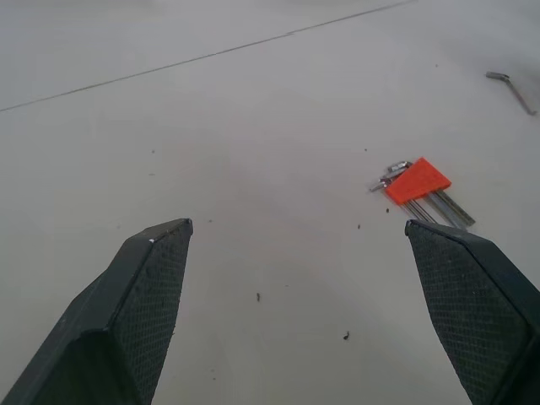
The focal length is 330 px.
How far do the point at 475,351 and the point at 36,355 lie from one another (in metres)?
0.084

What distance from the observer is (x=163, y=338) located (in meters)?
0.076

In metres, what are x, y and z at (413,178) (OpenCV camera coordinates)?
(0.101, -0.018, 0.233)

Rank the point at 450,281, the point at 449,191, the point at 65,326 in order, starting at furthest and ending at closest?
1. the point at 449,191
2. the point at 450,281
3. the point at 65,326

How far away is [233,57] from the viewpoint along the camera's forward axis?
29.5 cm

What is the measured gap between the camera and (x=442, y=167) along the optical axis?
250mm

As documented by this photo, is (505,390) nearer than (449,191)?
Yes

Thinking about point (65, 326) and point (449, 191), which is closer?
point (65, 326)

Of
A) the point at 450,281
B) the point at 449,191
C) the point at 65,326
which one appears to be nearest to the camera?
the point at 65,326

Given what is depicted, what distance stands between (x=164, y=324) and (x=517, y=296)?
0.240 ft

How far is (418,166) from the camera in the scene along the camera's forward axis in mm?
239

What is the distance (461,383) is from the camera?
0.242 feet

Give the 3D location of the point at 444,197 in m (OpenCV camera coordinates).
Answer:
(0.121, -0.004, 0.230)

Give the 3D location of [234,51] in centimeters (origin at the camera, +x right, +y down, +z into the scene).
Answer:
(-3.2, -13.8, 30.1)

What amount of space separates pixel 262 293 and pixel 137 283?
0.090 meters

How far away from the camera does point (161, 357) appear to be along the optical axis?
2.94 inches

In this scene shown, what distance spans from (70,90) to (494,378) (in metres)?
0.279

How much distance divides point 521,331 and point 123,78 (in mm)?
278

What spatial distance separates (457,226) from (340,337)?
135 mm

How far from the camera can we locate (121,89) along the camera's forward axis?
0.245 metres

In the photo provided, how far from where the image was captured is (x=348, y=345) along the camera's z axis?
0.121m

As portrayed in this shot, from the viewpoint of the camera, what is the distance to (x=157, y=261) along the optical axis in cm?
7.4
